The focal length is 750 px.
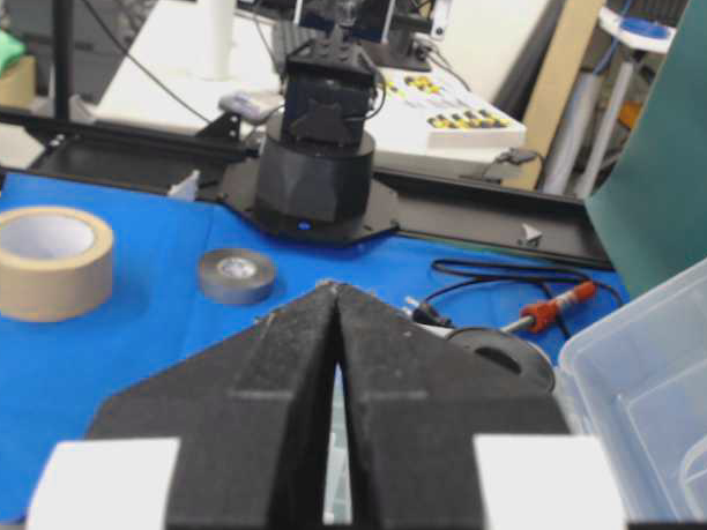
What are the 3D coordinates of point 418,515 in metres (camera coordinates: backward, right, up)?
(-0.075, 0.007, -0.025)

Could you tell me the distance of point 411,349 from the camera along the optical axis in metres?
0.112

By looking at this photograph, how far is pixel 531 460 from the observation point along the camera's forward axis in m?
0.079

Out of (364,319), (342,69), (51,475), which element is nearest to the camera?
(51,475)

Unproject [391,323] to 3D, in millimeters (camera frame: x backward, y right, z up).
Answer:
(-127, 6, -10)

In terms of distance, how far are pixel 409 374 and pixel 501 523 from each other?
0.096 feet

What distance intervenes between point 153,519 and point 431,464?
2.9cm

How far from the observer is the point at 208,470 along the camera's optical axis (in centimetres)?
7.8

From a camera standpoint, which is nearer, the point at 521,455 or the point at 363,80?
the point at 521,455

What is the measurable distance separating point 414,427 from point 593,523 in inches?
0.83

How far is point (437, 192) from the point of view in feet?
3.027

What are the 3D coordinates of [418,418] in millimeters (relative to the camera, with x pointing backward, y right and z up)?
(-87, 8, -18)

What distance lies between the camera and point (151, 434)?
0.082 metres

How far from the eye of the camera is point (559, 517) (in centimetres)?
7.6

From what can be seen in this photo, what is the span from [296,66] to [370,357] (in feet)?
2.049

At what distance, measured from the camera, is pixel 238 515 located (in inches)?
2.95

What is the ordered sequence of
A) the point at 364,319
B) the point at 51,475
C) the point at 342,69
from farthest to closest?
the point at 342,69
the point at 364,319
the point at 51,475

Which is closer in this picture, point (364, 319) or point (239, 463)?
point (239, 463)

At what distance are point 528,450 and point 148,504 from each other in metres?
0.040

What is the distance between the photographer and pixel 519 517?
0.077 metres

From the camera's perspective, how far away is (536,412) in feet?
0.287

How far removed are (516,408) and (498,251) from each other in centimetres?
71.8
